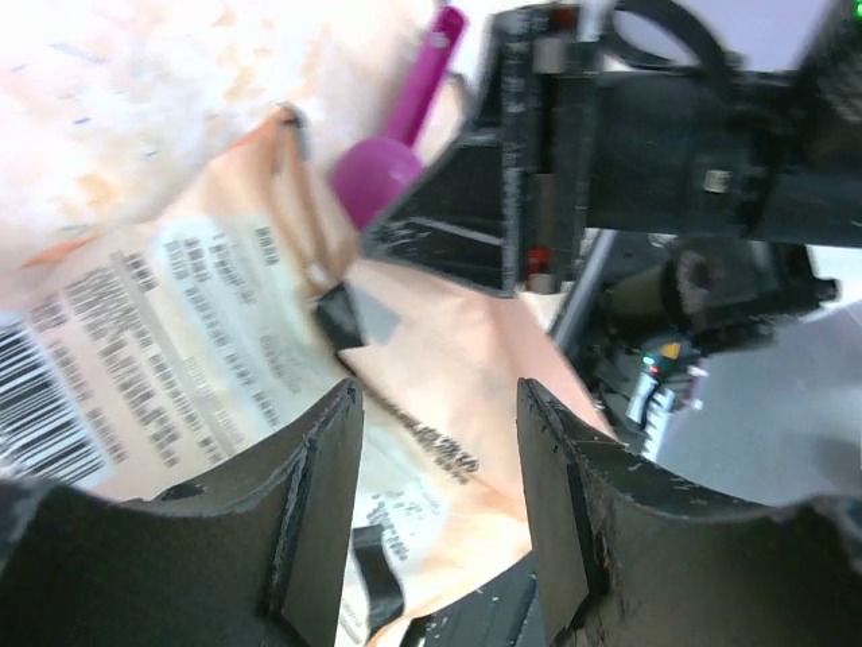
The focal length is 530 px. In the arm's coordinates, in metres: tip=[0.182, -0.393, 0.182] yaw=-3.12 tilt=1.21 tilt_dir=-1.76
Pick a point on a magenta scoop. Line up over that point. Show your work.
Magenta scoop: at (372, 174)
Spot straight below the gripper: (305, 434)
Offset right in the image ~ 0.017 m
Offset up in the image ~ 0.143 m
Image right, in the arm's axes = (cos(yaw), sin(yaw)) = (cos(-3.12), sin(-3.12)) = (-1.000, -0.022)
Image up, in the arm's axes = (-sin(yaw), cos(yaw)) = (0.022, -1.000)
Move = offset right * image right + offset up * image up = 0.017 * (-1.000, -0.022) + 0.143 * (0.022, -1.000) = (-0.014, -0.143) m
Goal = tip + move = (0.182, -0.393) + (-0.014, -0.143) = (0.168, -0.536) m
Distance to move = sqrt((-0.014)**2 + (-0.143)**2) = 0.144 m
Lined up already (within 0.02 m)? 0.144 >= 0.02, so no
